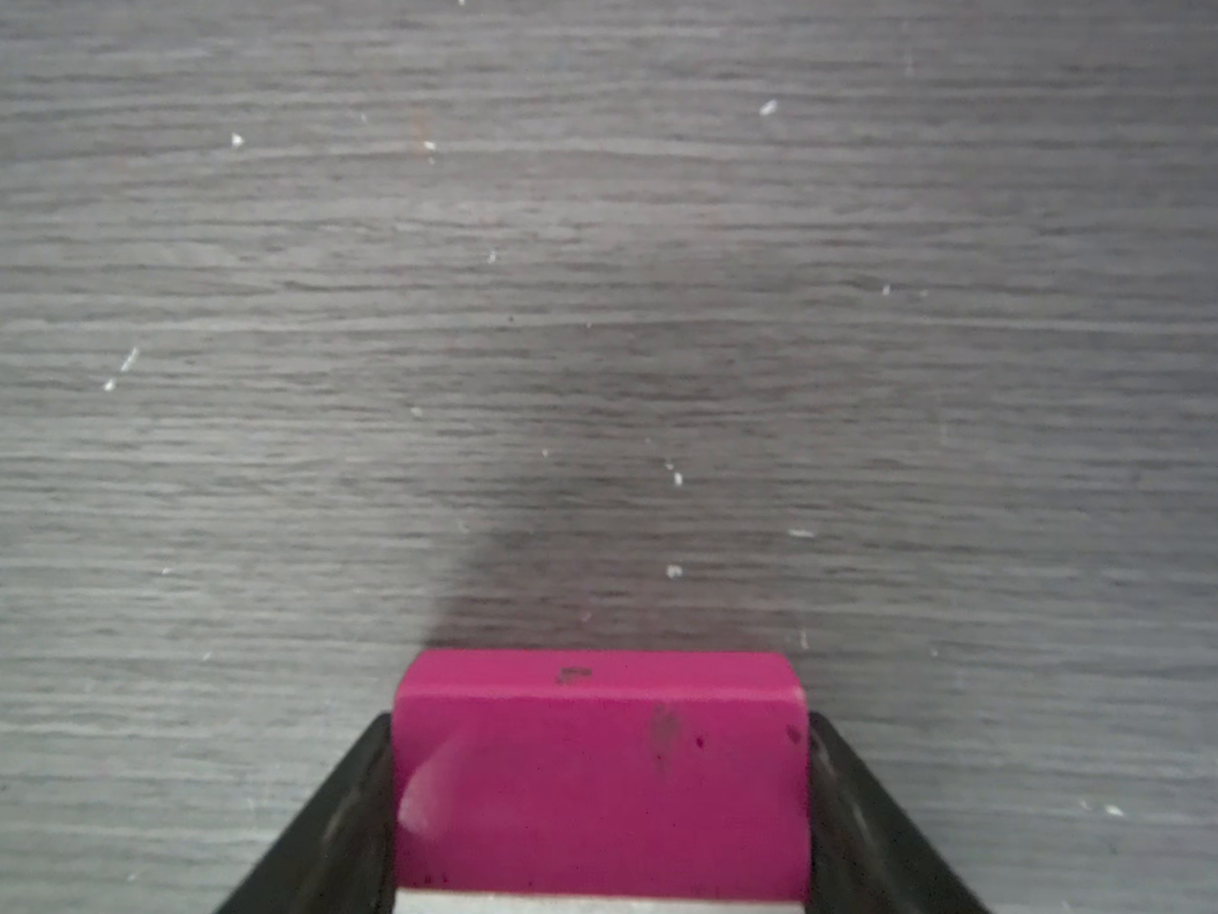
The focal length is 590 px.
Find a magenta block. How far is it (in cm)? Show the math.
Pixel: (586, 772)
Endpoints: (396, 772), (807, 778)
Size in pixels = sqrt((807 - 396)^2 + (778 - 772)^2) = 411 px
Real size ≈ 5.7 cm
Depth = focal length * real size / size in pixels = 590 * 5.7 / 411 = 8.2 cm
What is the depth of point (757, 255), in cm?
9.5
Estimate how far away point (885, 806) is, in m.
0.072
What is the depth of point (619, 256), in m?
0.096
